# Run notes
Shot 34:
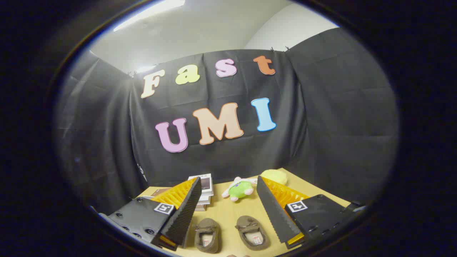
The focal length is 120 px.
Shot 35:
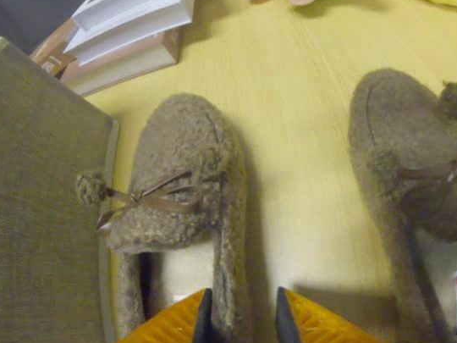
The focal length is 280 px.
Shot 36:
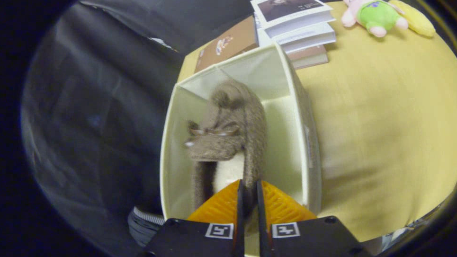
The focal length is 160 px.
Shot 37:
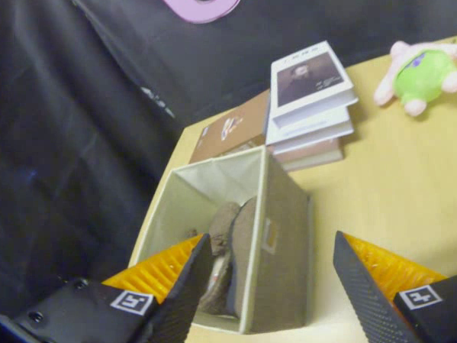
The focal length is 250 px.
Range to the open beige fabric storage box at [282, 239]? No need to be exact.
12 inches
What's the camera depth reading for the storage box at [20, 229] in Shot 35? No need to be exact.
6 inches
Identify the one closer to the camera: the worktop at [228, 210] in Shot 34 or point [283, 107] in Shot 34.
The worktop at [228, 210] in Shot 34
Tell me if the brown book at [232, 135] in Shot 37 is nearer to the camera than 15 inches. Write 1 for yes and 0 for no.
0
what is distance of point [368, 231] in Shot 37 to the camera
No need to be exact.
13 inches
